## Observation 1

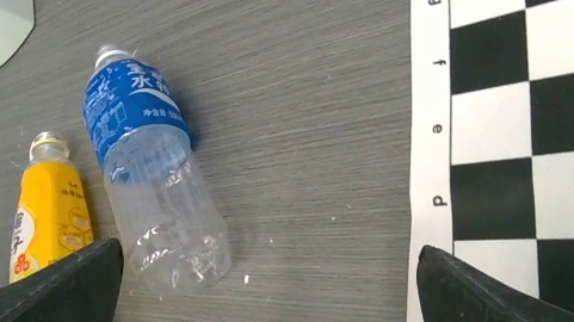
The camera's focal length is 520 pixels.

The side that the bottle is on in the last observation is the left.
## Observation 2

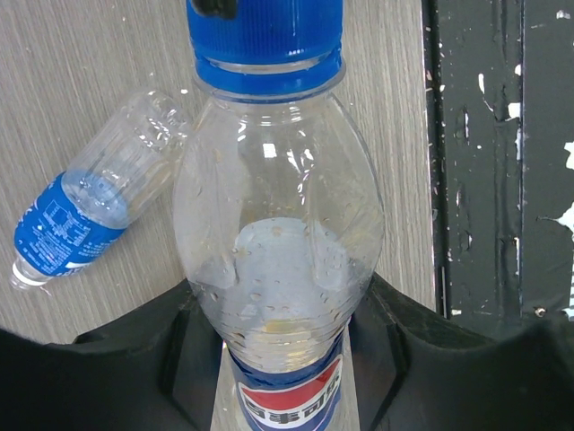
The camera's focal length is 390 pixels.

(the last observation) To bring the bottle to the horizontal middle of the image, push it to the right.
